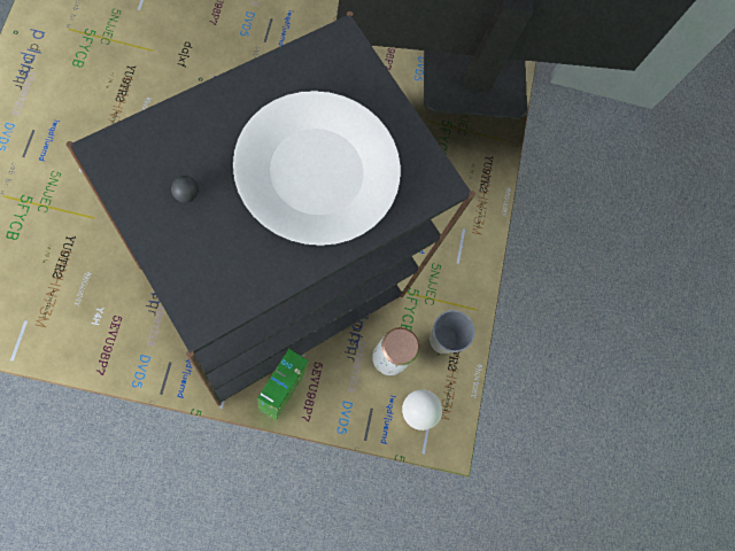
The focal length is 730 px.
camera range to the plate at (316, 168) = 89 cm
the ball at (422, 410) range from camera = 127 cm
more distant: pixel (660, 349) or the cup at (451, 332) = pixel (660, 349)
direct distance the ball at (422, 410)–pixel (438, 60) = 74 cm
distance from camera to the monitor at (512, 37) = 135 cm
